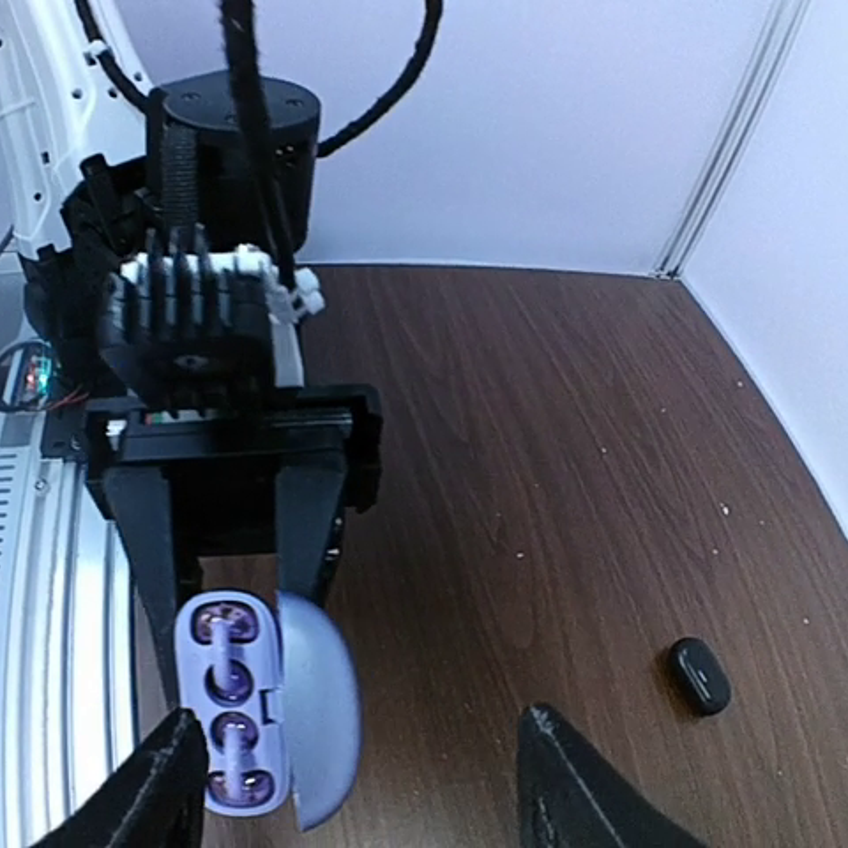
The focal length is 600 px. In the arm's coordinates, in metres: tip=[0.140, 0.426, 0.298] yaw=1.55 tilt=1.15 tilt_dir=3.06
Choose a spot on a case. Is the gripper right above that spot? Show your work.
Case: pixel (232, 705)
Going straight down, the gripper lands at: (338, 772)
Error right in the picture ≈ -0.026 m
Error up in the picture ≈ 0.018 m
Picture right, in the arm's axes = (cos(yaw), sin(yaw)) = (cos(1.55), sin(1.55)) = (0.021, 1.000)
Picture up, in the arm's axes = (-sin(yaw), cos(yaw)) = (-1.000, 0.021)
Move = error right · picture right + error up · picture up = -0.026 · (0.021, 1.000) + 0.018 · (-1.000, 0.021) = (-0.019, -0.026) m
Goal = tip + move = (0.140, 0.426) + (-0.019, -0.026) = (0.121, 0.400) m
Length of the move = √((-0.019)² + (-0.026)²) = 0.032 m
Lined up (within 0.02 m)? 0.032 ≥ 0.02, so no
